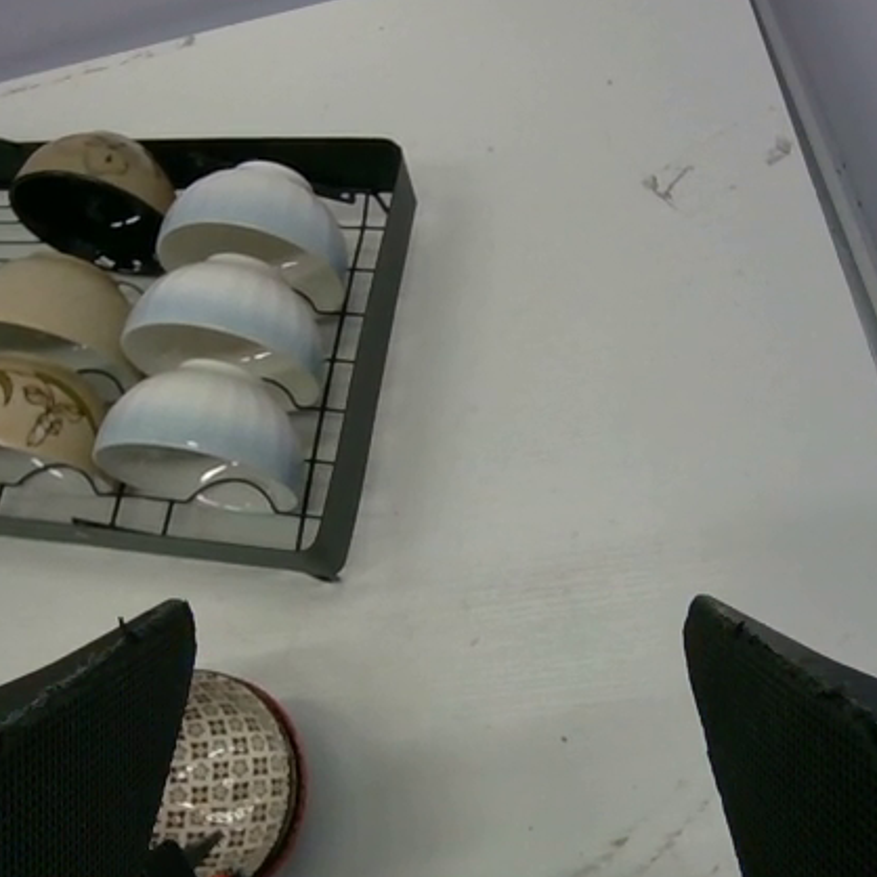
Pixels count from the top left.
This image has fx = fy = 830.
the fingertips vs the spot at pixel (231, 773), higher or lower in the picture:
higher
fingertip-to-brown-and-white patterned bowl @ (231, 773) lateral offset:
103 millimetres left
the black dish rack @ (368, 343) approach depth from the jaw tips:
311 millimetres
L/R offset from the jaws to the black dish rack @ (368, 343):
47 millimetres left
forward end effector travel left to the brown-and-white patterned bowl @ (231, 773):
72 millimetres
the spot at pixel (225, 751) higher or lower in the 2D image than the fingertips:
lower
